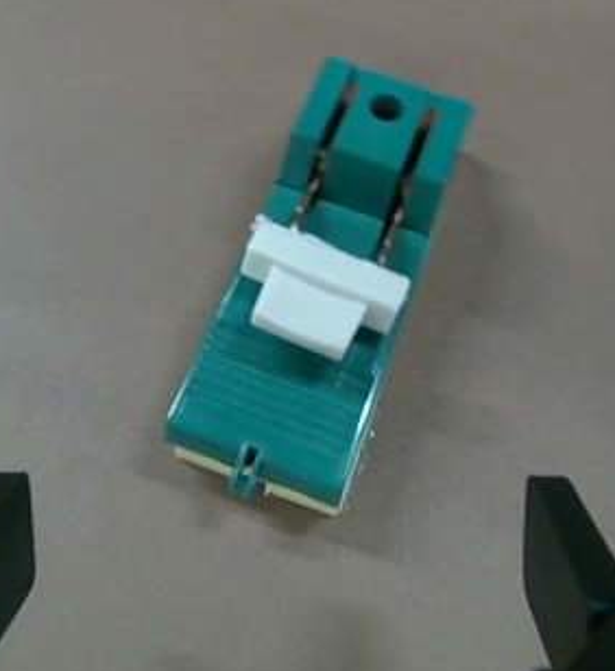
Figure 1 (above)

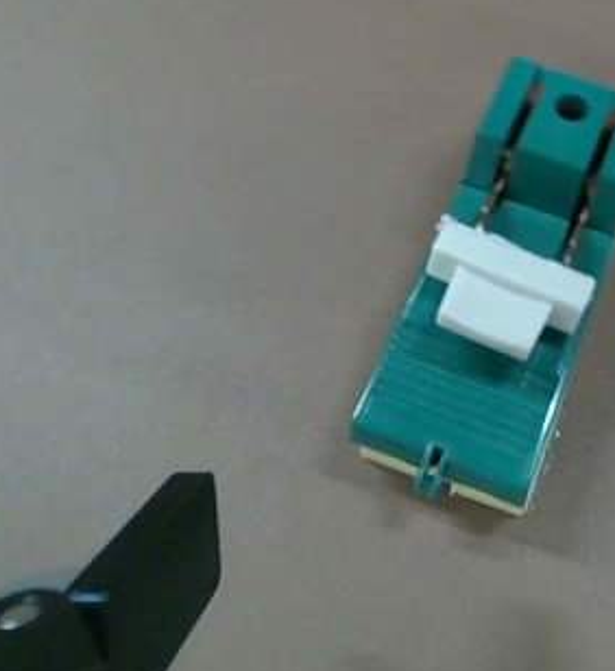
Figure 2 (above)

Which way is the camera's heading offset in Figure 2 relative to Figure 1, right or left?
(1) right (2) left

2

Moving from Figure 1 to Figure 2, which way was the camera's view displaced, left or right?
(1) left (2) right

1

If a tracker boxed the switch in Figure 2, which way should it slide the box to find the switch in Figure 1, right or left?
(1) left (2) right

1

